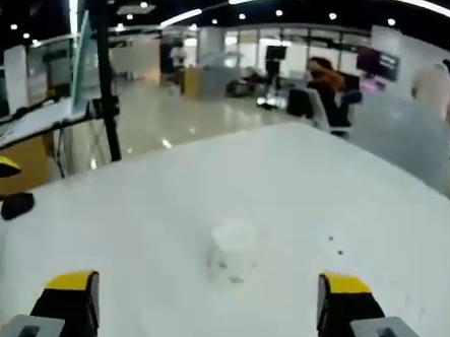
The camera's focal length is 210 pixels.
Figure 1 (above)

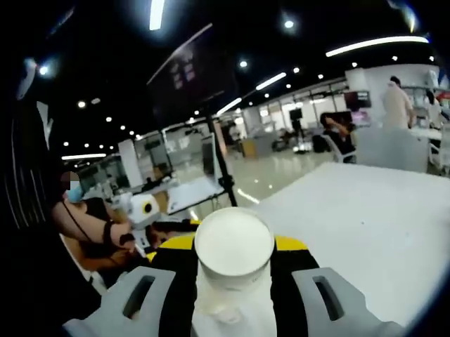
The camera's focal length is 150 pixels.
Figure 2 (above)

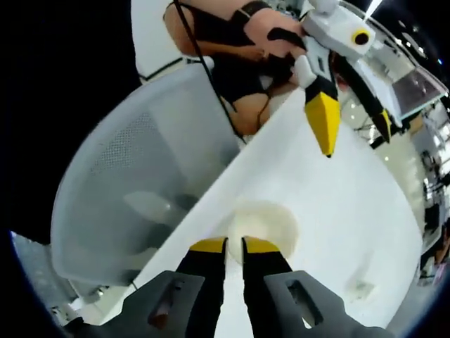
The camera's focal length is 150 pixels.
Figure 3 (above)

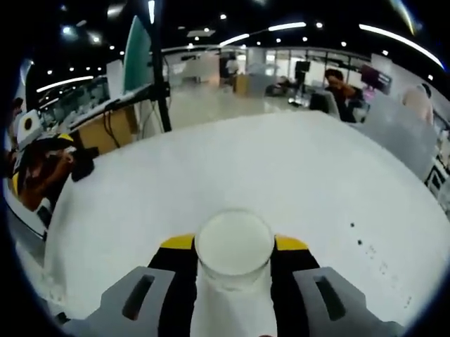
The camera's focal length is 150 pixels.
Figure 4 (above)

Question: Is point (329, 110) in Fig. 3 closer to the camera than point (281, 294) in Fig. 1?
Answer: Yes

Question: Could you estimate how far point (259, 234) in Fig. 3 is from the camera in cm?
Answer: 23.6

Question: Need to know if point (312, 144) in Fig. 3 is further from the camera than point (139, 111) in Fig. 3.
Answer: Yes

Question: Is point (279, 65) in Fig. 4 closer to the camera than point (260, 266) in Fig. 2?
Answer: No

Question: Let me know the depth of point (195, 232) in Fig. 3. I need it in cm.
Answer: 23.5

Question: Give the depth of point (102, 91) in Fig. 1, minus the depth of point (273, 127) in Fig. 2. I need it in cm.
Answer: -512.9

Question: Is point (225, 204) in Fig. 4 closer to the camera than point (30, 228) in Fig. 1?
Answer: Yes

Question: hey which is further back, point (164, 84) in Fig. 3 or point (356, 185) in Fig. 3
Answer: point (356, 185) in Fig. 3

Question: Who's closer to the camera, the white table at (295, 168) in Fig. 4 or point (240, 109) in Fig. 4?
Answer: white table at (295, 168) in Fig. 4

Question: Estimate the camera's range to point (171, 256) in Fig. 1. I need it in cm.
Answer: 27.8

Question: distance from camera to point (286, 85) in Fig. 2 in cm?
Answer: 494.7

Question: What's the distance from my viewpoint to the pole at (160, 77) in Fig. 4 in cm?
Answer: 41.2

